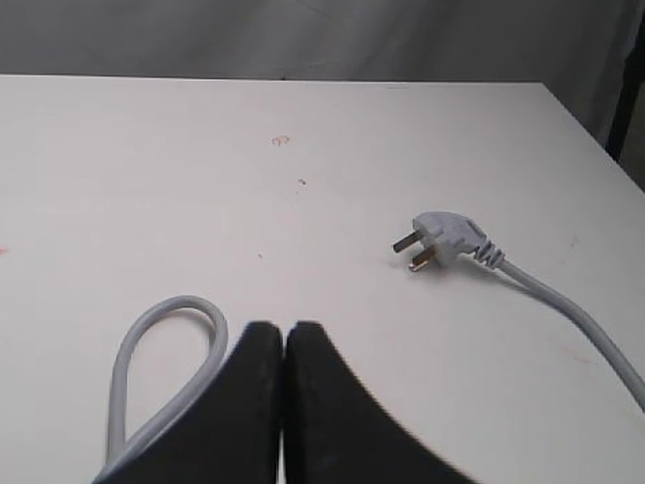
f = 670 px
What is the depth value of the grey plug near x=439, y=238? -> 0.419 m
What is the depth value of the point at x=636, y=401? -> 0.366 m
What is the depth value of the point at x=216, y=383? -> 0.093 m
